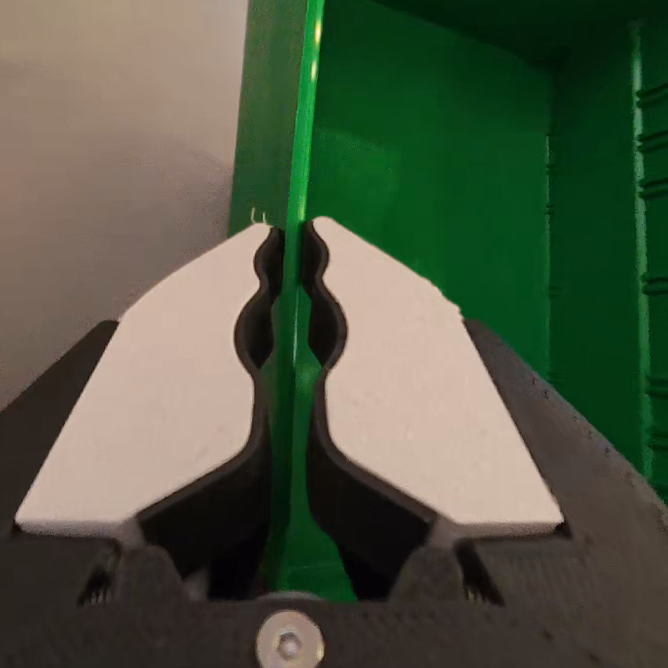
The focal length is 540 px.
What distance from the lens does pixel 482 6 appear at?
0.820 feet

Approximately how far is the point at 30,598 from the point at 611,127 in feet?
0.961

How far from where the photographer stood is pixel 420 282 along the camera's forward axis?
0.104 m

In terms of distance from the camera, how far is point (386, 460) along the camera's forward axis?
2.88 inches

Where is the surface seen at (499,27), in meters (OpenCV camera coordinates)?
(0.082, -0.155, 0.263)

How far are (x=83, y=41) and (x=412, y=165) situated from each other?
168 millimetres

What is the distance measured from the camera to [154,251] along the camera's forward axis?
0.240m

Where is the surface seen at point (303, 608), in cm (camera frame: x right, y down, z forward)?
(-0.3, 2.5, 5.5)

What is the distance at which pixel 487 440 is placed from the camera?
0.252 feet

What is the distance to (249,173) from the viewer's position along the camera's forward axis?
6.76 inches

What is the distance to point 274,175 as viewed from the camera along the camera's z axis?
0.143 metres

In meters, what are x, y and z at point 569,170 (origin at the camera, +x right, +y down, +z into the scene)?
(0.118, -0.085, 0.278)

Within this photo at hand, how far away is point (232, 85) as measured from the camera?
0.300m

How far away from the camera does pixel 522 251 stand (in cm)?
27.3
